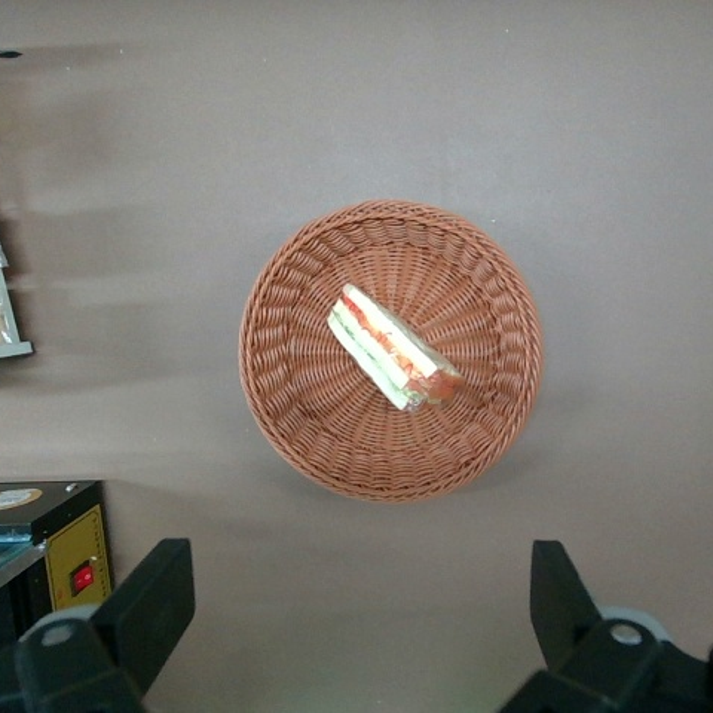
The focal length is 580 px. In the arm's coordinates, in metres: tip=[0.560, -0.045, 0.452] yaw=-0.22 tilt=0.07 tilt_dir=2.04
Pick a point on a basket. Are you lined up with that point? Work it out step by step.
Basket: at (287, 404)
Where the gripper would land: (409, 382)
Gap right in the image ~ -0.130 m
Gap up in the image ~ -0.038 m
Image right, in the arm's axes = (cos(yaw), sin(yaw)) = (cos(-0.22), sin(-0.22)) = (0.976, -0.218)
Image up, in the arm's axes = (-sin(yaw), cos(yaw)) = (0.218, 0.976)
Move = gap right * image right + gap up * image up = -0.130 * (0.976, -0.218) + (-0.038) * (0.218, 0.976) = (-0.135, -0.009) m
New position = tip + move = (0.560, -0.045) + (-0.135, -0.009) = (0.425, -0.054) m
Length of the move = sqrt((-0.135)**2 + (-0.009)**2) = 0.135 m
Lined up (within 0.02 m)? 0.135 >= 0.02, so no
